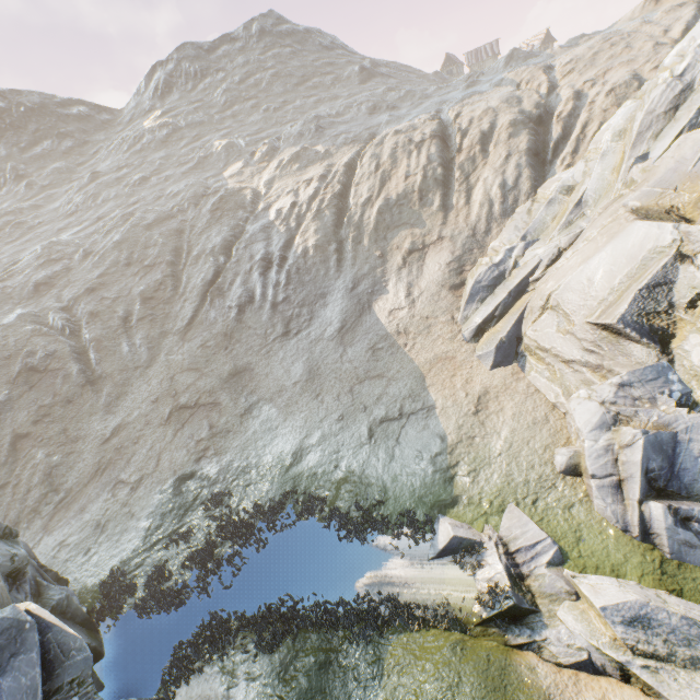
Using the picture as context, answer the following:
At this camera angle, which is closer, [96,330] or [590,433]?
[590,433]

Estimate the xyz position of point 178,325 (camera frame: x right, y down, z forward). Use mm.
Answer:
(-13480, -1938, 27562)

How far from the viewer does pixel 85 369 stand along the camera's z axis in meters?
25.5

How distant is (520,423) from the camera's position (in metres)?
13.7

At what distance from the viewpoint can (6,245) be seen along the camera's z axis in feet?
155

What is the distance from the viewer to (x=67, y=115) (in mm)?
77750

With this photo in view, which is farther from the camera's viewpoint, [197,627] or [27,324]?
[27,324]

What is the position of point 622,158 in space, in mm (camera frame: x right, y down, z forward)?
(12475, -8775, 16000)

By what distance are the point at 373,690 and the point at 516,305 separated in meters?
15.7

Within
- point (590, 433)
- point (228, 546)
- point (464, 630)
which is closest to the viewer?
point (464, 630)

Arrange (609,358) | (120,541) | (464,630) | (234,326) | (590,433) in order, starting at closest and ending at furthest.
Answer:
(464,630) → (590,433) → (609,358) → (120,541) → (234,326)

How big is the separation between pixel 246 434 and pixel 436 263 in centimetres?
1593

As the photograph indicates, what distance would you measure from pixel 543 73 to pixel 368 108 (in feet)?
85.6

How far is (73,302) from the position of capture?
31047 millimetres

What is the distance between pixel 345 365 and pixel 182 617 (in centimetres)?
1308

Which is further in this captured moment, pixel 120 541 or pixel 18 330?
pixel 18 330

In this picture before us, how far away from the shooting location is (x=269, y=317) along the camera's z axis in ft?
83.8

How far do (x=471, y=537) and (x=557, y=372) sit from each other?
24.3ft

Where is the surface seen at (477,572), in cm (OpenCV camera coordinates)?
(369, 645, 1015)

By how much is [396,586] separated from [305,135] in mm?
53309

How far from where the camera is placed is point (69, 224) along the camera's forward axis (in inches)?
1891

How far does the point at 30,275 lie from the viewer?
3600 centimetres

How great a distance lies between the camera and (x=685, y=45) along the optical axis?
1540cm
